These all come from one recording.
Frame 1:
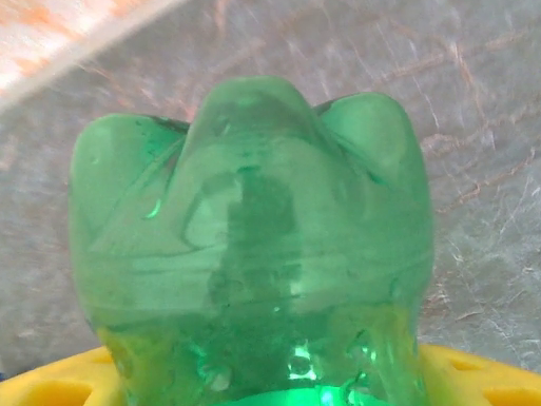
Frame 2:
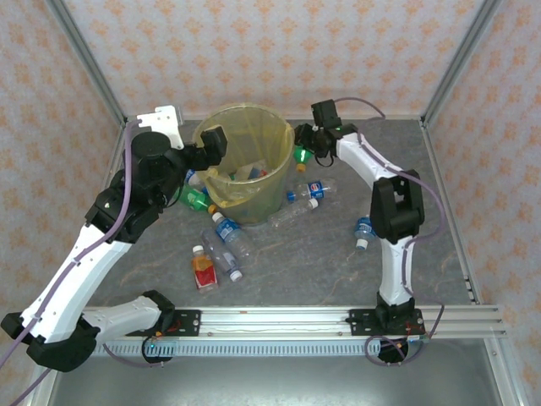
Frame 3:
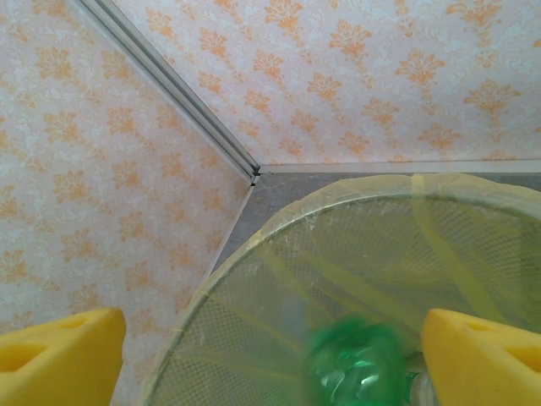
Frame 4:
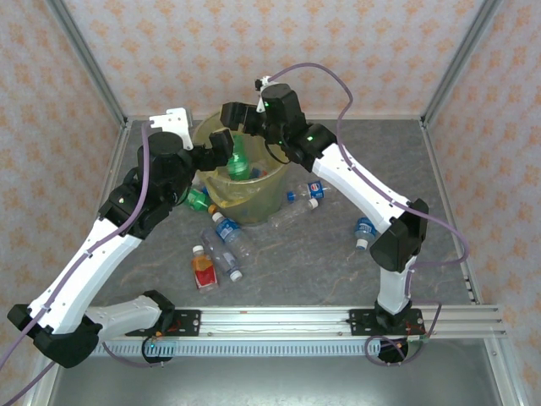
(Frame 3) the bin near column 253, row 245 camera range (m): 0.216
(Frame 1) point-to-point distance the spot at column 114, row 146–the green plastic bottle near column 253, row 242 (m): 0.033
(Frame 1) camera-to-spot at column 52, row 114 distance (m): 0.372
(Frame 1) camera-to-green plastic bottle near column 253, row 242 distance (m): 0.066
